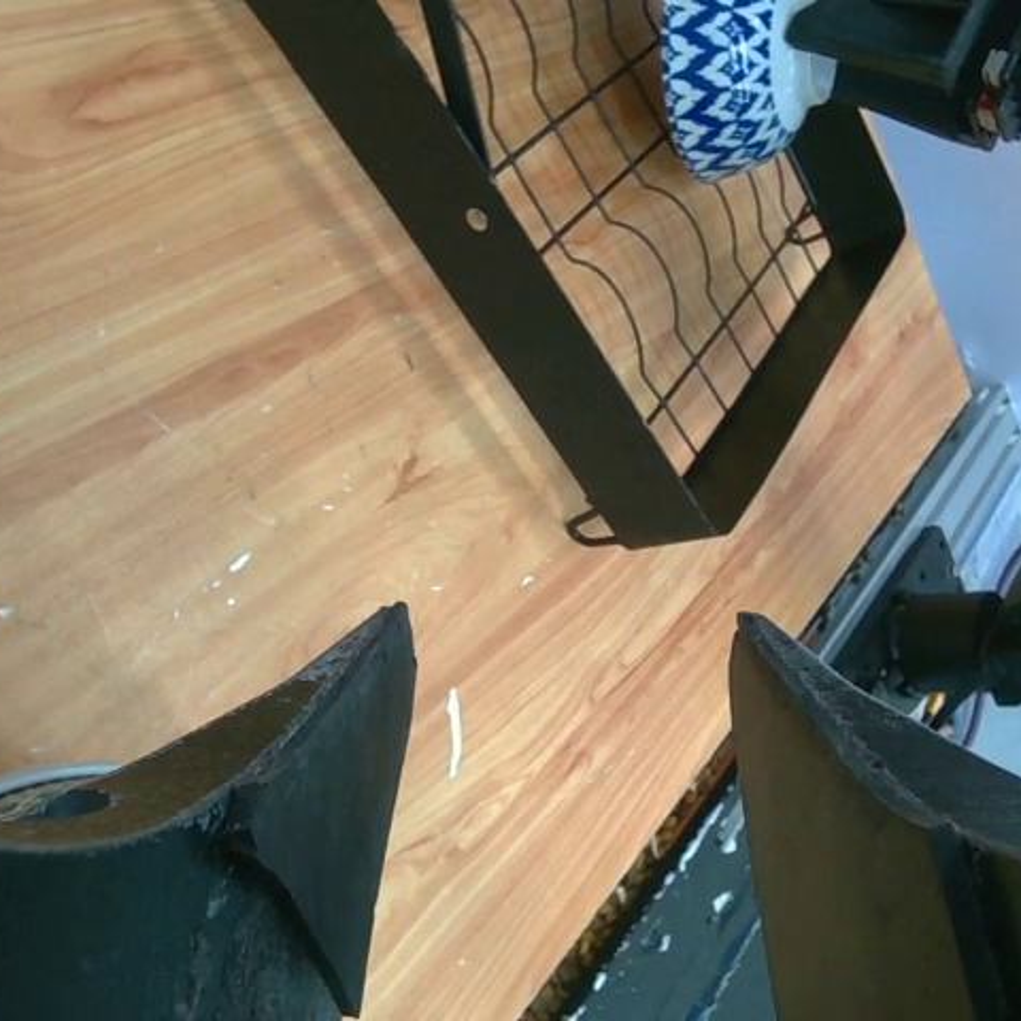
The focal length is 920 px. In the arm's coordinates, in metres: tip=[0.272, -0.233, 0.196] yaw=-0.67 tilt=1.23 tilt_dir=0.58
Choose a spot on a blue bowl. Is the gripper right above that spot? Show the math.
Blue bowl: pixel (741, 84)
Going straight down, the gripper lands at: (172, 669)
Error right in the image ≈ 0.187 m
Error up in the image ≈ 0.259 m
Image right, in the arm's axes = (cos(yaw), sin(yaw)) = (cos(-0.67), sin(-0.67)) = (0.784, -0.621)
Image up, in the arm's axes = (-sin(yaw), cos(yaw)) = (0.621, 0.784)
Move = error right × image right + error up × image up = 0.187 × (0.784, -0.621) + 0.259 × (0.621, 0.784) = (0.307, 0.087) m
Target = tip + move = (0.272, -0.233) + (0.307, 0.087) = (0.579, -0.146) m
Length of the move = √(0.307² + 0.087²) = 0.319 m
Lined up (within 0.02 m)? 0.319 ≥ 0.02, so no
